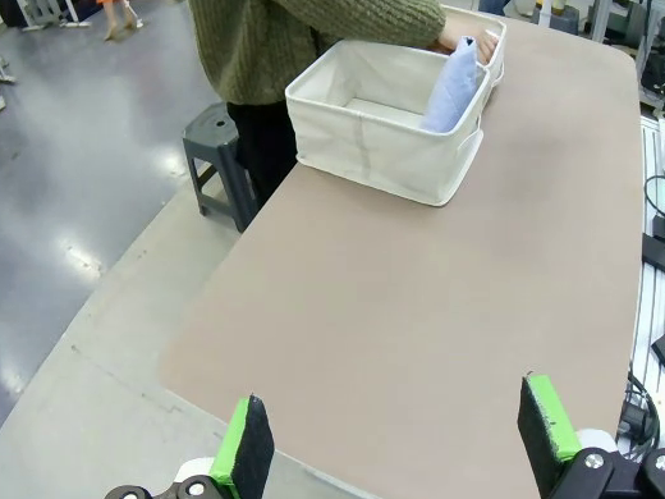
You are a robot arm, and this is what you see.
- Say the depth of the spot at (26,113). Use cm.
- 284.1 centimetres
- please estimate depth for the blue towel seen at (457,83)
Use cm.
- 66.2 centimetres
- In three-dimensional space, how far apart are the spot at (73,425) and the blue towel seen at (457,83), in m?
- 1.619 metres
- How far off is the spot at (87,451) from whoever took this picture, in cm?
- 135.2 centimetres
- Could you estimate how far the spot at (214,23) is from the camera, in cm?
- 79.2 centimetres
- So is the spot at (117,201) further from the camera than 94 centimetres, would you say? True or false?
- true
